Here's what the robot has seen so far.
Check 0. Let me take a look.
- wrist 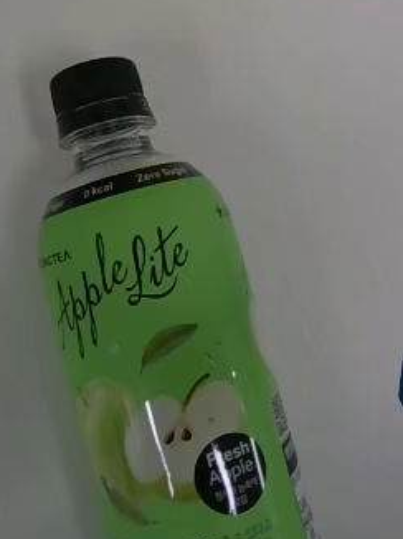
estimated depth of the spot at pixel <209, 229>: 0.190 m
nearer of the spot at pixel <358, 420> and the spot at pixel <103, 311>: the spot at pixel <103, 311>
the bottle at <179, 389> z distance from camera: 0.182 m
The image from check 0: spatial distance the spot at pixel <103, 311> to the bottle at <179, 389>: 0.030 m
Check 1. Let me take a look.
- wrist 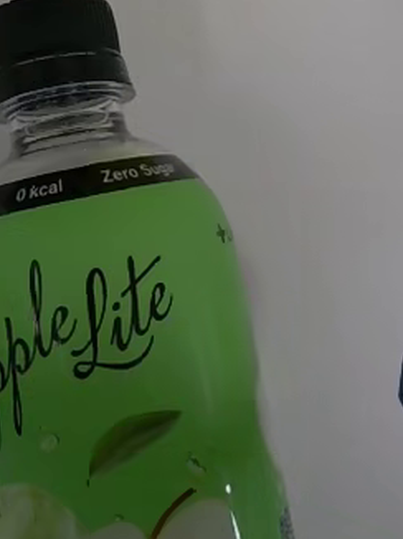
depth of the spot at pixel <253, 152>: 0.193 m
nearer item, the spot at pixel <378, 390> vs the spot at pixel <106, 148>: the spot at pixel <106, 148>
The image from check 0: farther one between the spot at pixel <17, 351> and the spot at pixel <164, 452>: the spot at pixel <17, 351>
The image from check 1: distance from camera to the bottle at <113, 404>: 0.116 m
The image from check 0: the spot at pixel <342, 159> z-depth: 0.270 m
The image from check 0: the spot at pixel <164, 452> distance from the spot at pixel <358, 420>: 0.108 m
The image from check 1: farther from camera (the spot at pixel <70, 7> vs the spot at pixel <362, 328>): the spot at pixel <362, 328>
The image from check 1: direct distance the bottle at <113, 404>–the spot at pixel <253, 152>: 0.101 m
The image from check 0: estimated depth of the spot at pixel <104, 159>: 0.199 m
